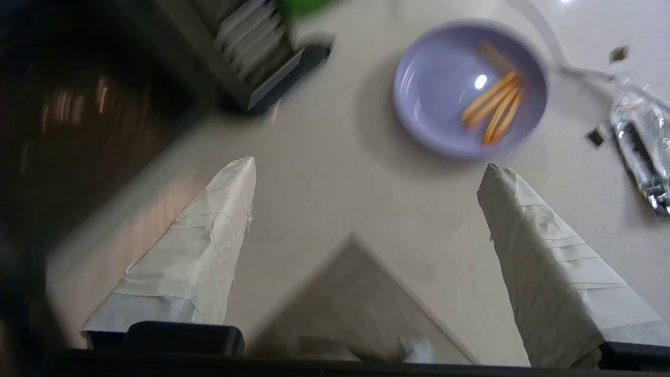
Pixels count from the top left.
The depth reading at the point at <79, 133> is 478mm.
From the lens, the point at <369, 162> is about 466mm away.
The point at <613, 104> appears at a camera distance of 449mm.
